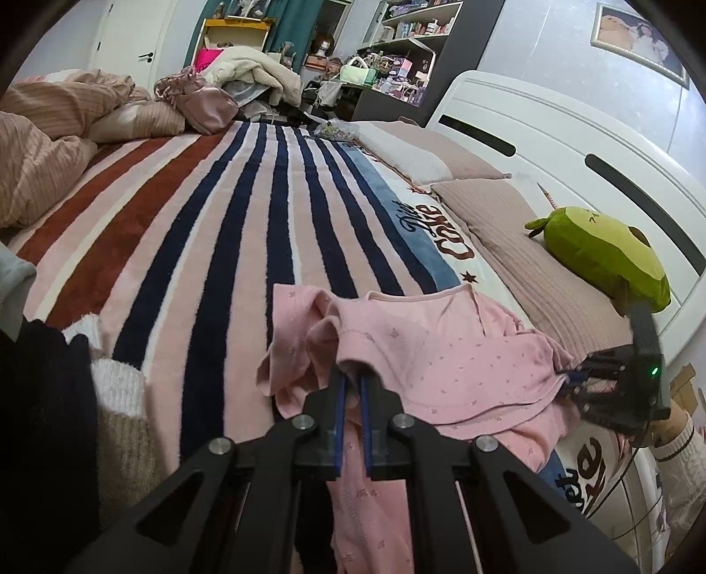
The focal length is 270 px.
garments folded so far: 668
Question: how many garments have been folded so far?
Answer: 668 garments

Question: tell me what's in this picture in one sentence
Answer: a dark robot gripper reaches toward a pink garment lying on a bed with a striped cover, with pillows, a white headboard and cluttered shelves around it, and a second dark gripper at the right.

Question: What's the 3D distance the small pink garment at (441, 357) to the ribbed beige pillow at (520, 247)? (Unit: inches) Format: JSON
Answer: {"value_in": 14.9}

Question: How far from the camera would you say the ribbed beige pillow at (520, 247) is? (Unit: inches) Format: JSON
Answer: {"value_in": 18.3}

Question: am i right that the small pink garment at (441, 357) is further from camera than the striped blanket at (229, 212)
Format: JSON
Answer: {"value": false}

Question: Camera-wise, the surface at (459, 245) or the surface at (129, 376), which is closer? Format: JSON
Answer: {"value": "surface at (129, 376)"}

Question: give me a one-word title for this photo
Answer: bedroom

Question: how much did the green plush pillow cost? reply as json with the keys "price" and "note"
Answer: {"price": null, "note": "can't tell the price from a photo"}

